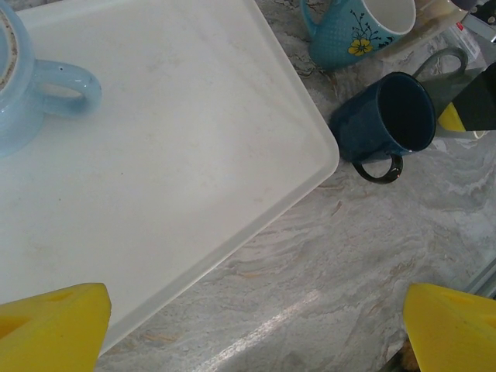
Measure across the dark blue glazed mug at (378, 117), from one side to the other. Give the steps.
Actual size ≈ 8.8 cm
Edges: (356, 95), (413, 152)
Size in the image = √((413 - 356)² + (152 - 95)²) = 81 px
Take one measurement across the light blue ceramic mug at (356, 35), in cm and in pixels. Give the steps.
Actual size ≈ 10.7 cm
Edges: (310, 35), (404, 35)
Size in the image = 404 - 310 = 94 px
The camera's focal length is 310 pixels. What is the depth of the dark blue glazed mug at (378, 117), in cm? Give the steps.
Distance from the camera = focal length · actual size / size in the image = 310 · 8.8 / 81 = 33.7 cm
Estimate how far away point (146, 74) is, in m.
0.294
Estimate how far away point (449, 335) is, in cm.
7.3
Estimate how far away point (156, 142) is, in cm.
28.8
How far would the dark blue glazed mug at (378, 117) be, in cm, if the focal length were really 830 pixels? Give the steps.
Distance from the camera = focal length · actual size / size in the image = 830 · 8.8 / 81 = 90.2 cm
